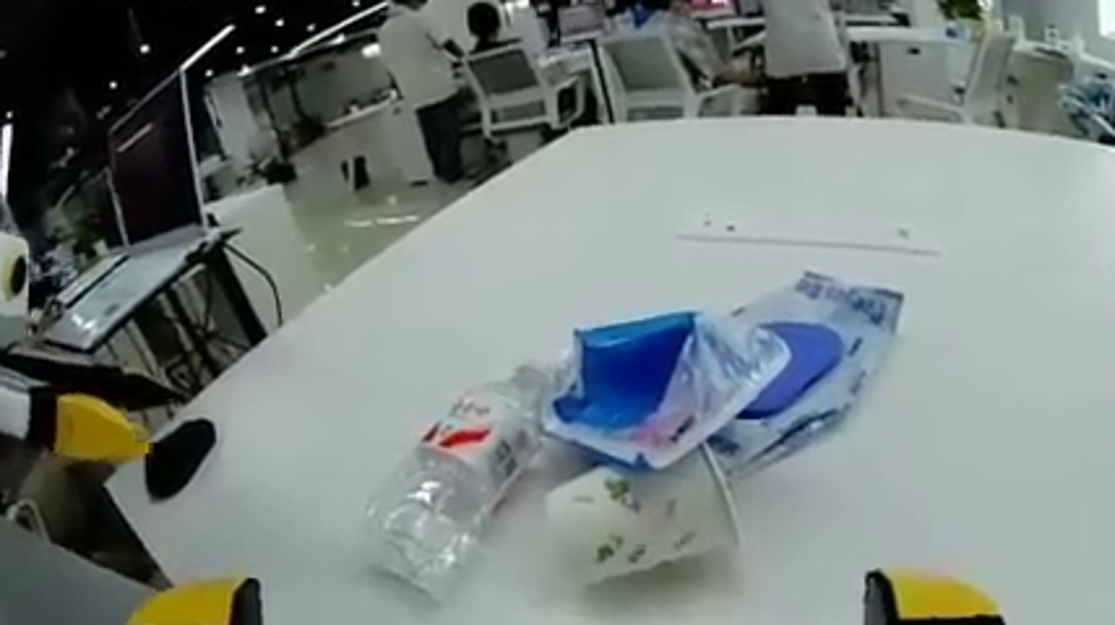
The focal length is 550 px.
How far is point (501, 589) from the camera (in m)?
0.277
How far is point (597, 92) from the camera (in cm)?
317.4
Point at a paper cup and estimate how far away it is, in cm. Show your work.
Position in the image: (616, 522)
Edges: (553, 535), (727, 492)
Size in pixels = sqrt((727 - 553)^2 + (535 - 492)^2) = 179 px
Real size ≈ 8.2 cm
Depth = focal length * real size / size in pixels = 550 * 8.2 / 179 = 25.2 cm
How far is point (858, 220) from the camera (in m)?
0.533
